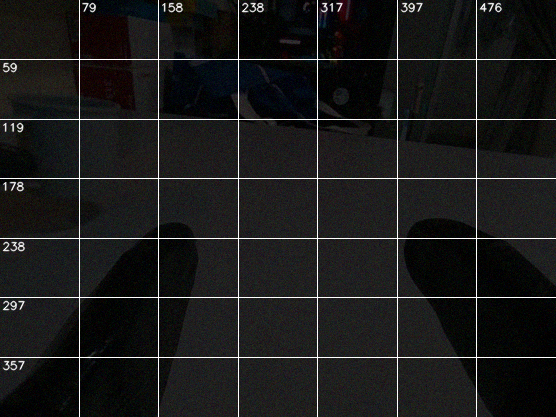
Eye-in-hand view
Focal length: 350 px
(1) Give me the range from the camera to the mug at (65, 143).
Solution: 28.4 cm
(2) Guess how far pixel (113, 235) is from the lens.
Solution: 31.6 cm
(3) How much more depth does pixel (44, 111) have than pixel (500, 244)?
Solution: 19.0 cm
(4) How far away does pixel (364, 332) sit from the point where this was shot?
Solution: 23.0 cm
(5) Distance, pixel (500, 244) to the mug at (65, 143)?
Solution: 31.0 cm
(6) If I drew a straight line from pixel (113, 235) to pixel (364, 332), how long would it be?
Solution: 23.0 cm
